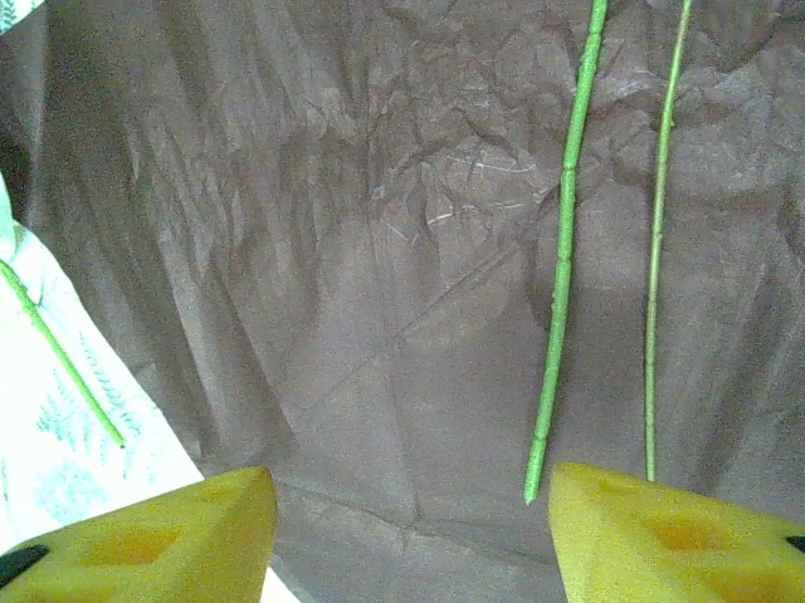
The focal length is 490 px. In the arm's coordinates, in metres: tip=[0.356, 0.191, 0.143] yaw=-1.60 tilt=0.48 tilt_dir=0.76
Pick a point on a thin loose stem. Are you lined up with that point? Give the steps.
Thin loose stem: at (69, 367)
Going straight down, the gripper lands at: (511, 351)
Error right in the picture ≈ -0.276 m
Error up in the picture ≈ -0.025 m
Picture right, in the arm's axes = (cos(yaw), sin(yaw)) = (cos(-1.60), sin(-1.60)) = (-0.029, -1.000)
Picture up, in the arm's axes = (-sin(yaw), cos(yaw)) = (1.000, -0.029)
Move = error right × picture right + error up × picture up = -0.276 × (-0.029, -1.000) + (-0.025) × (1.000, -0.029) = (-0.017, 0.277) m
Goal = tip + move = (0.356, 0.191) + (-0.017, 0.277) = (0.339, 0.468) m
Distance to move = √((-0.017)² + 0.277²) = 0.278 m
Lined up (within 0.02 m)? 0.278 ≥ 0.02, so no
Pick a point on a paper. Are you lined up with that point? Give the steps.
Paper: at (316, 251)
Going straight down, the gripper lands at: (511, 351)
Error right in the picture ≈ -0.092 m
Error up in the picture ≈ 0.044 m
Picture right, in the arm's axes = (cos(yaw), sin(yaw)) = (cos(-1.60), sin(-1.60)) = (-0.029, -1.000)
Picture up, in the arm's axes = (-sin(yaw), cos(yaw)) = (1.000, -0.029)
Move = error right × picture right + error up × picture up = -0.092 × (-0.029, -1.000) + 0.044 × (1.000, -0.029) = (0.047, 0.091) m
Goal = tip + move = (0.356, 0.191) + (0.047, 0.091) = (0.403, 0.282) m
Distance to move = √(0.047² + 0.091²) = 0.102 m
Lined up (within 0.02 m)? 0.102 ≥ 0.02, so no
